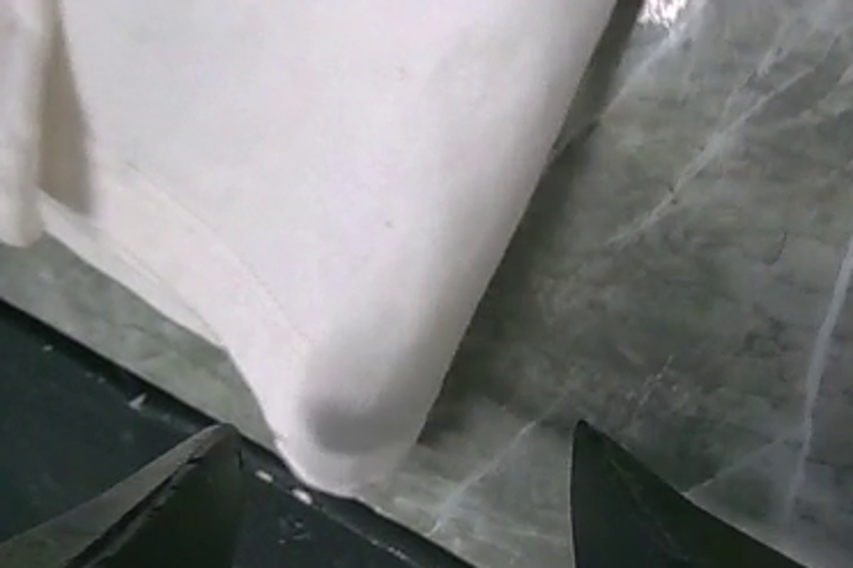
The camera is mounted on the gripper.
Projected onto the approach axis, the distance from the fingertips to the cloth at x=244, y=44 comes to 5.6 cm.
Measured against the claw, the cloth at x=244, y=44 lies left.
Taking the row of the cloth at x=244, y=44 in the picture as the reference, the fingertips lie below it.
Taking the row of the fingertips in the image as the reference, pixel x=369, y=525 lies below it.
